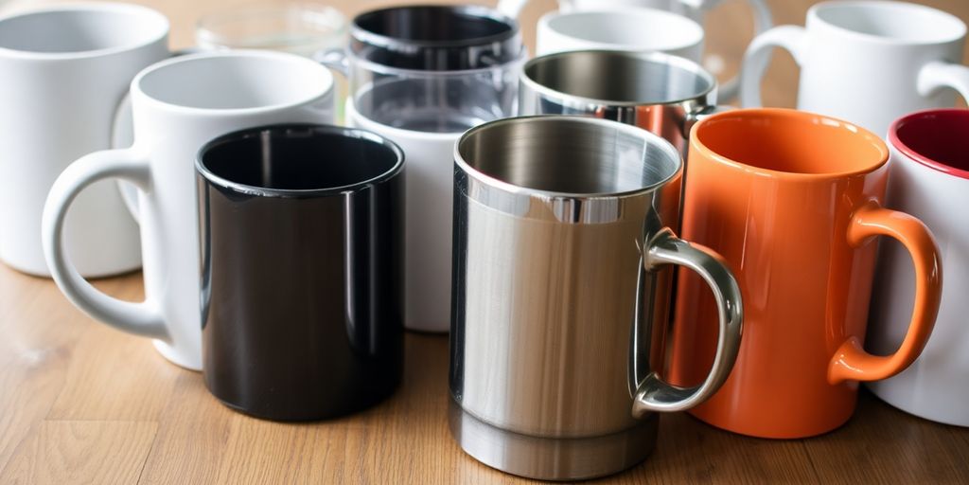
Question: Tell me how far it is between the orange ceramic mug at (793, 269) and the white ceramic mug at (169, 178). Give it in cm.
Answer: 23.8 cm

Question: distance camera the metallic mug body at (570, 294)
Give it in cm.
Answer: 59.7 cm

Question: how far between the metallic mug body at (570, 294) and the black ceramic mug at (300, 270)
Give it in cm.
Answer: 10.2 cm

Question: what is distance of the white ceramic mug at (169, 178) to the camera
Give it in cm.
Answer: 66.5 cm

